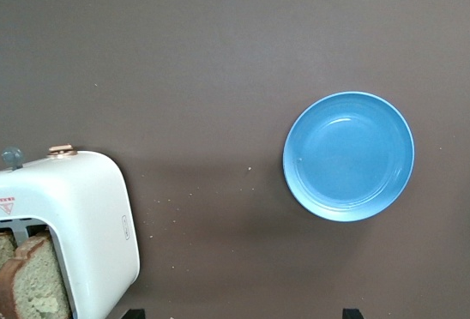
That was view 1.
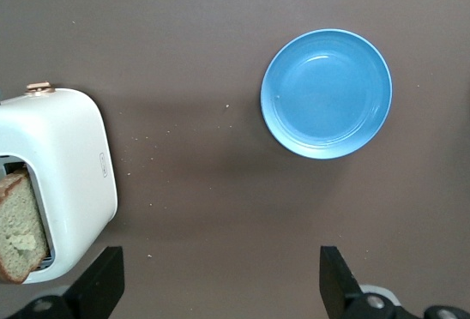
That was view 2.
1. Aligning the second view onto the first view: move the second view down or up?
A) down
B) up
A)
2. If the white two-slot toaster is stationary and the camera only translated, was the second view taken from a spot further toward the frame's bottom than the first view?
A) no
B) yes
B)
